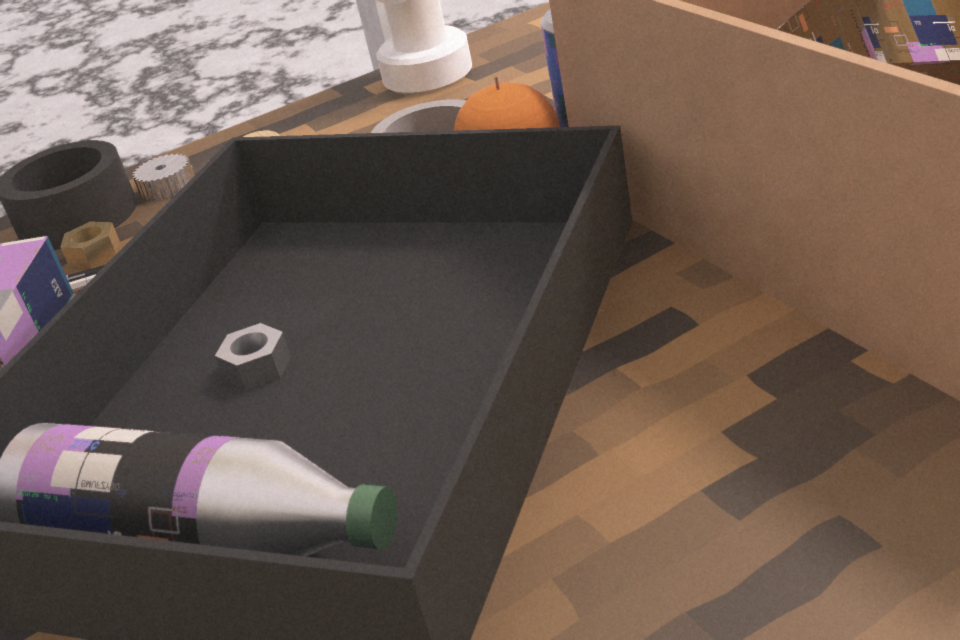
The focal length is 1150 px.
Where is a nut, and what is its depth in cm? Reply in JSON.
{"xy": [90, 245], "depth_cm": 89.1}
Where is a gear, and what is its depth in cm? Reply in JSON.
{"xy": [163, 177], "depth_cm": 97.2}
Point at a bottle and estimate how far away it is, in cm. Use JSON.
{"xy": [187, 490], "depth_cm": 55.6}
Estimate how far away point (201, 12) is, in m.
3.933
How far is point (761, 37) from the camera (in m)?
0.609
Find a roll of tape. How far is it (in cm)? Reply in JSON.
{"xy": [71, 199], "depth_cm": 92.1}
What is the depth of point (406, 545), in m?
0.583
